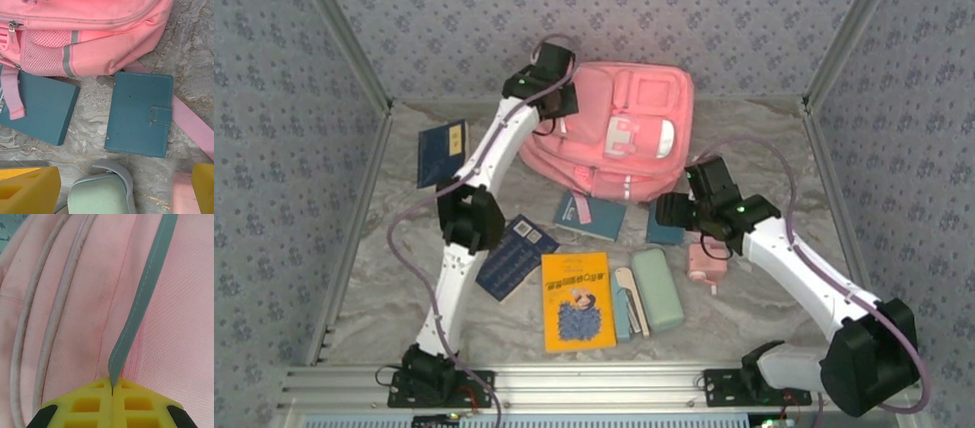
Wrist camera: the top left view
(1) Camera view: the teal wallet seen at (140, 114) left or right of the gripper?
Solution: Right
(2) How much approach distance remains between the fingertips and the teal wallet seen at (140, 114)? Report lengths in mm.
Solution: About 126 mm
